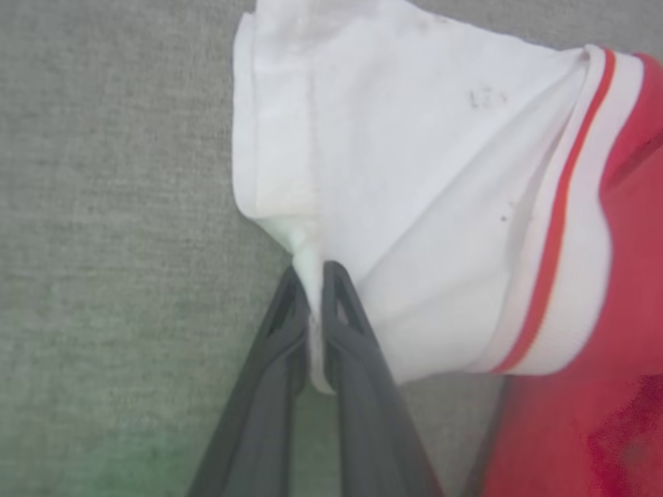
At what distance from the camera does the surface at x=503, y=0 appear? No need to be exact. Say it as you would aloud.
Fourteen centimetres
Estimate depth: the surface at x=71, y=302. No need to be exact. Say it as you would aloud.
Nine centimetres
Distance of the surface at x=329, y=157 from the lens? No need to be exact. Say it as you would aloud.
Eleven centimetres
Identify the one closer to the camera: the surface at x=143, y=19 or the surface at x=369, y=403.
The surface at x=369, y=403
